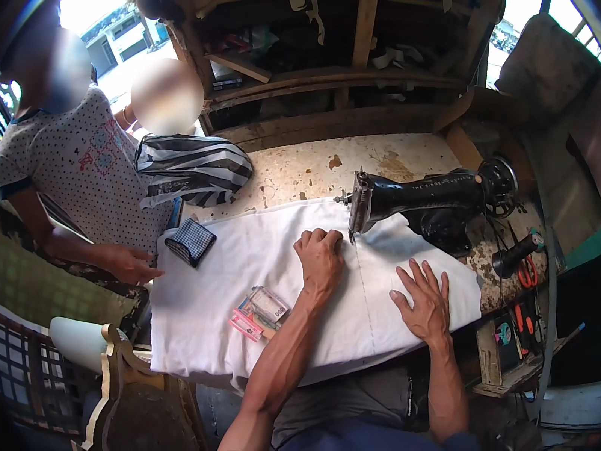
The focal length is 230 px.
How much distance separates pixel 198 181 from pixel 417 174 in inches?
22.06

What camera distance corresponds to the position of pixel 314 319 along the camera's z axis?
0.37m

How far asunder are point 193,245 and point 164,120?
364 millimetres

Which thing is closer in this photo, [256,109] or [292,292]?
[292,292]

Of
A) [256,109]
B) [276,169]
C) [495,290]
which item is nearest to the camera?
[495,290]

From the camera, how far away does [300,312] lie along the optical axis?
1.243 feet

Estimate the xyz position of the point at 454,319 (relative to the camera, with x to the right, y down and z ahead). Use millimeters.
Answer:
(315, 193, 368)

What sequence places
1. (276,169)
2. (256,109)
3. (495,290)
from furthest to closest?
(256,109) → (276,169) → (495,290)

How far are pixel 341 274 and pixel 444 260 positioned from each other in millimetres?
236

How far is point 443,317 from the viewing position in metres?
0.34

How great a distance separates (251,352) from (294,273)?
186 millimetres

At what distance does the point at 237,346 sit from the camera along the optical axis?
38.4cm

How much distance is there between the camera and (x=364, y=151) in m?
0.62

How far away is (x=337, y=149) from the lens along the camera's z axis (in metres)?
0.63

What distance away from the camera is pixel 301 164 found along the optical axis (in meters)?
0.62

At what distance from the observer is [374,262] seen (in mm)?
456

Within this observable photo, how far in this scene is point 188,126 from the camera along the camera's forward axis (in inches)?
20.76

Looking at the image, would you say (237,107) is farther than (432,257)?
Yes

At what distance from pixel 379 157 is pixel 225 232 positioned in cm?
45.9

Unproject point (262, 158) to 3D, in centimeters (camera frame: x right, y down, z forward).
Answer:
(-11.2, -19.6, 64.6)

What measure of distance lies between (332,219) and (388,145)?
31.6 centimetres

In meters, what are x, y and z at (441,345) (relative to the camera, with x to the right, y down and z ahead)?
(0.248, 0.212, 0.311)

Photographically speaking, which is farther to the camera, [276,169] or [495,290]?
[276,169]
